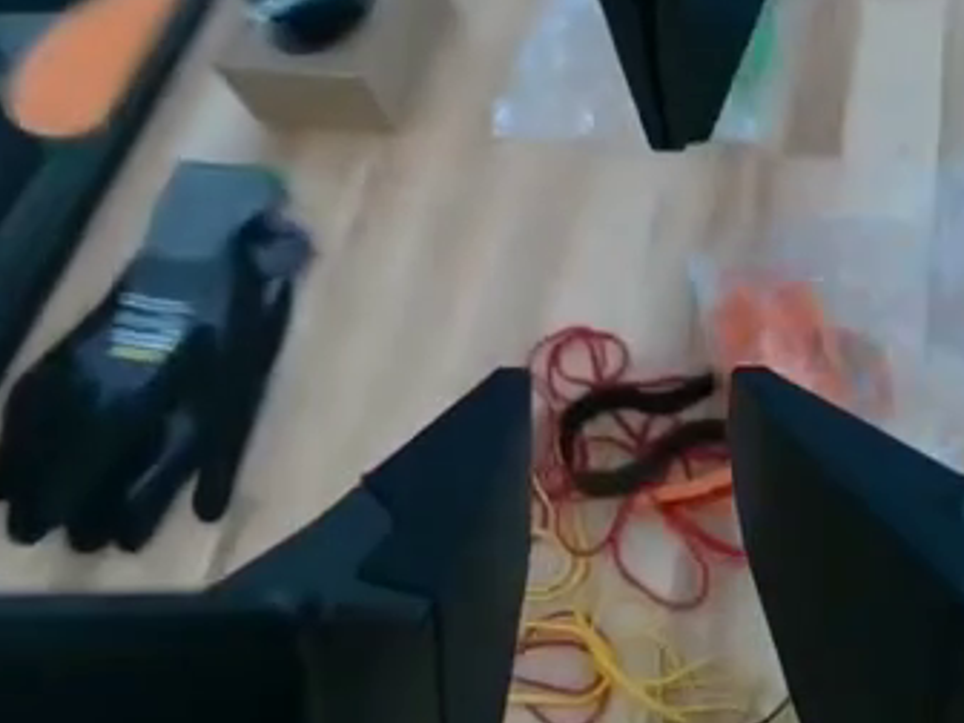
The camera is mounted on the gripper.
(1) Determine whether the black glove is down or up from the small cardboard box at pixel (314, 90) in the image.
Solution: down
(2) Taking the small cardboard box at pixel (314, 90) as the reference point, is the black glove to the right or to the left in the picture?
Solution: left
